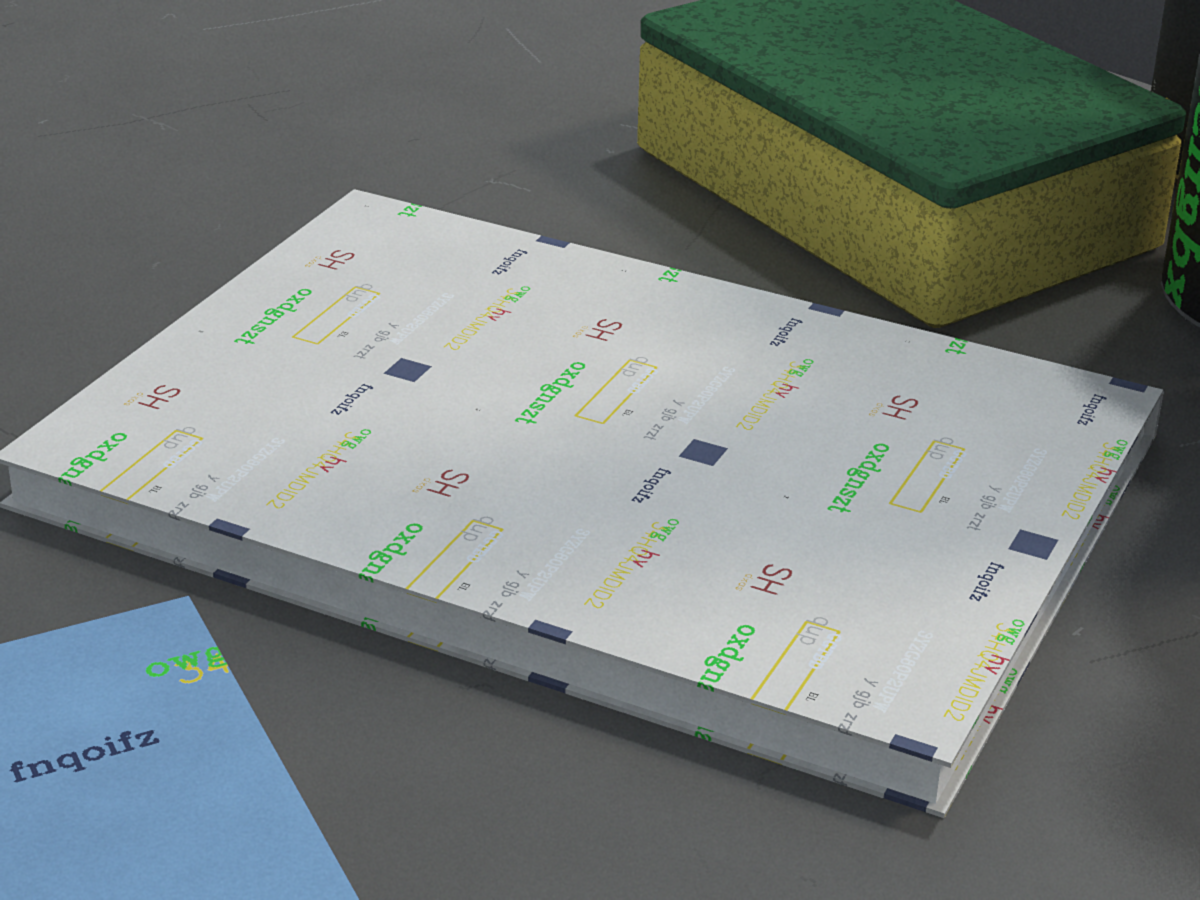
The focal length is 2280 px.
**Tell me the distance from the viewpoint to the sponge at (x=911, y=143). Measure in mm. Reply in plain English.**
I'd say 484 millimetres.

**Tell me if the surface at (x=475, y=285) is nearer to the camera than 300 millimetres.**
no

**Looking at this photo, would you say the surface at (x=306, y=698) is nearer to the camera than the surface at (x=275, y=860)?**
no

